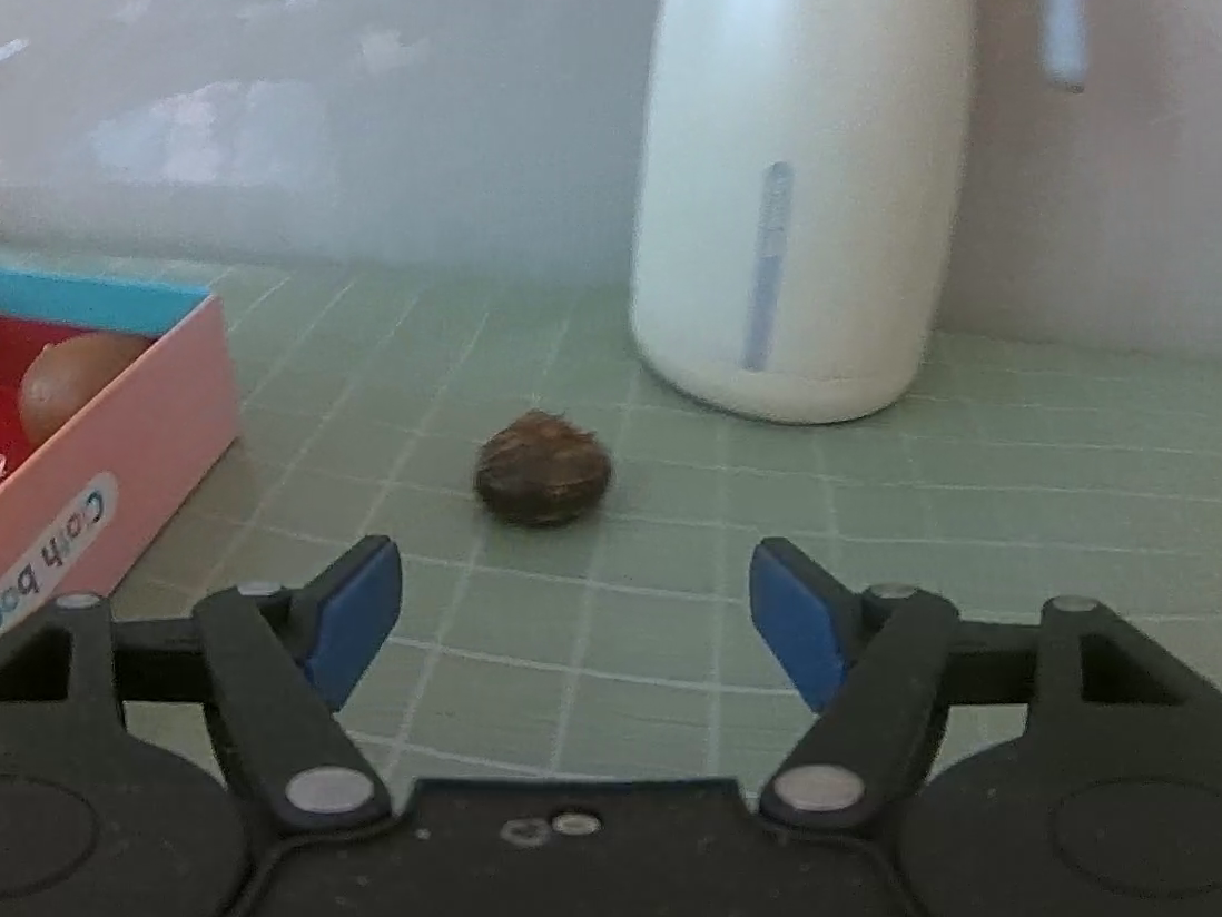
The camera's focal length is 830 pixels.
(1) Determine whether the dark brown fruit is narrower than 72 millimetres.
Solution: Yes.
(2) From where this photo was taken, how far away is the green worktop?
Solution: Looks like 280 millimetres.
(3) What depth does the camera see the dark brown fruit at?
Solution: Depth: 249 millimetres.
(4) Could you work out the distance between the dark brown fruit at column 544, row 483 and the green worktop at column 1043, row 492?
Solution: About 191 millimetres.
